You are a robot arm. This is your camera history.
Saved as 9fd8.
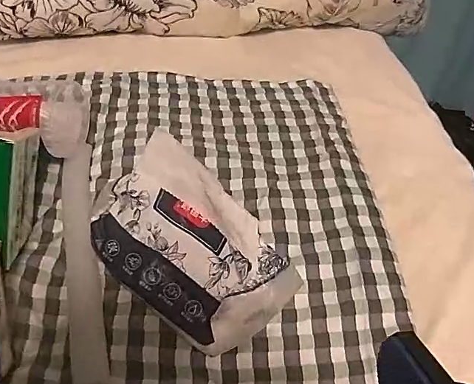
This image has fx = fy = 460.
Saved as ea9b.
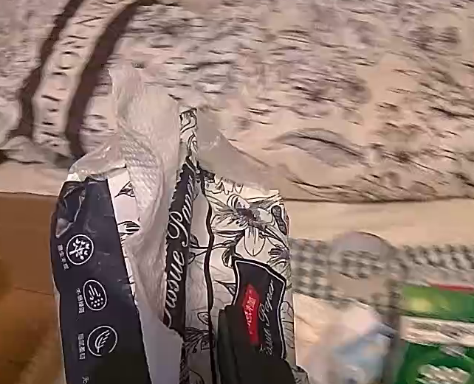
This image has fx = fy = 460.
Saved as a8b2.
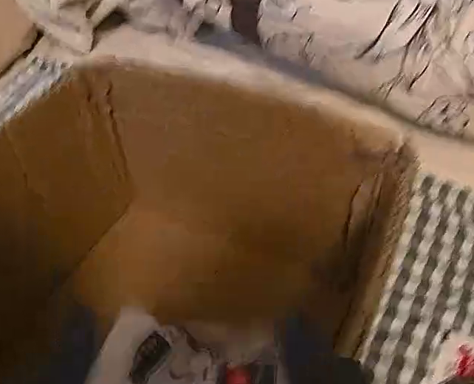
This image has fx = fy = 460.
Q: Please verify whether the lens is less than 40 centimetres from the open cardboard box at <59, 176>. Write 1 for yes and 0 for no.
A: 1
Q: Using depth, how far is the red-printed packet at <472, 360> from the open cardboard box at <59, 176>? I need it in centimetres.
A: 33.3 centimetres.
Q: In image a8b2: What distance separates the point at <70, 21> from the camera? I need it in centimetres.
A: 57.1 centimetres.
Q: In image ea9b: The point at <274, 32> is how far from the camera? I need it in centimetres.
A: 67.8 centimetres.
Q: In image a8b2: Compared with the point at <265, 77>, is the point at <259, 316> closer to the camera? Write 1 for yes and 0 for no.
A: 1
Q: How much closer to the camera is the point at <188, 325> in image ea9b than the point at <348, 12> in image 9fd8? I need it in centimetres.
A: 47.9 centimetres.
